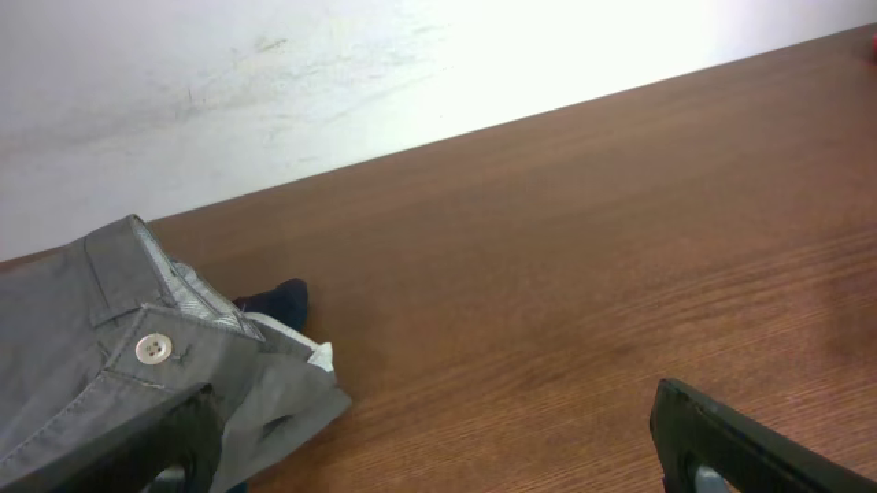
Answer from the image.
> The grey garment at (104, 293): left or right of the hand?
left
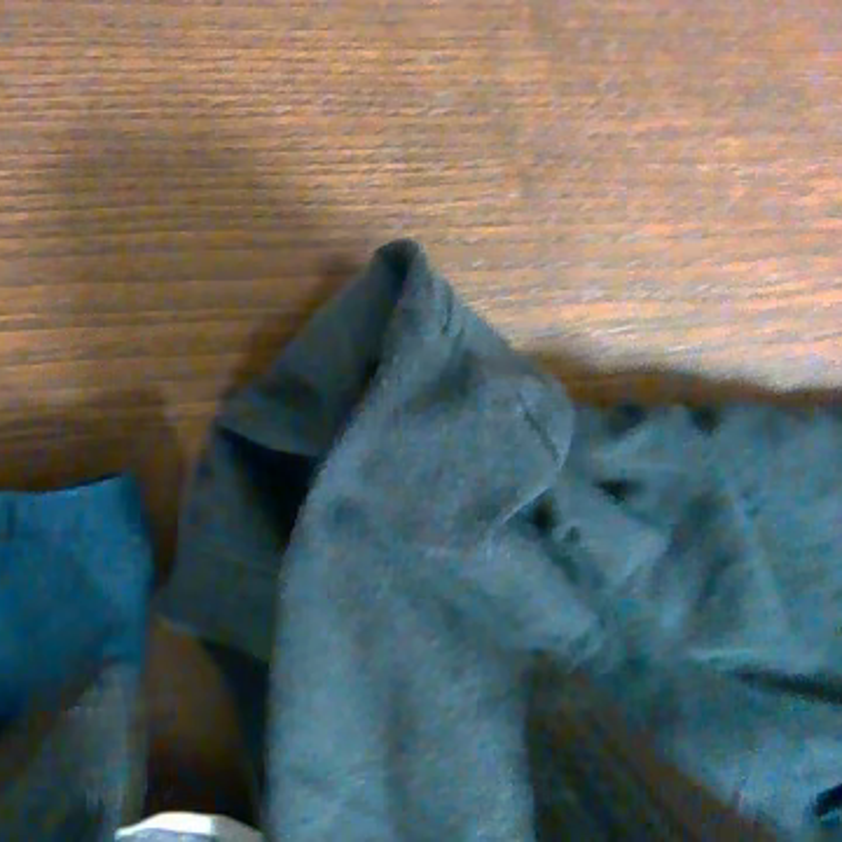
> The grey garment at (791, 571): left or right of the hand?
right
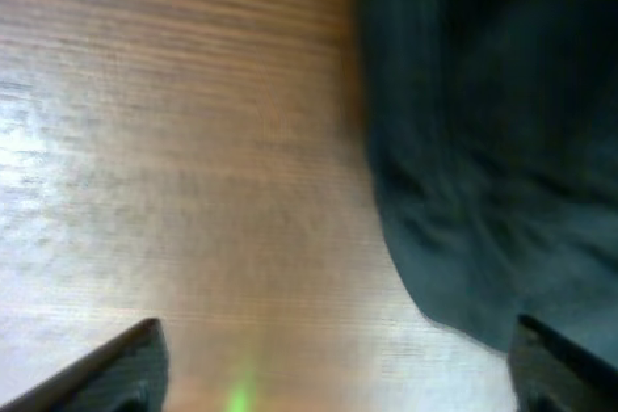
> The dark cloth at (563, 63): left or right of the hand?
right
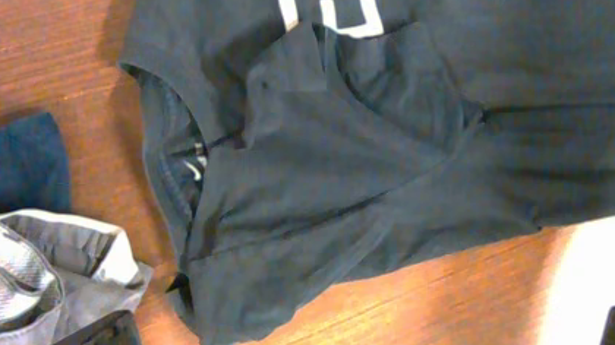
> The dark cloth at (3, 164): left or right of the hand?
left
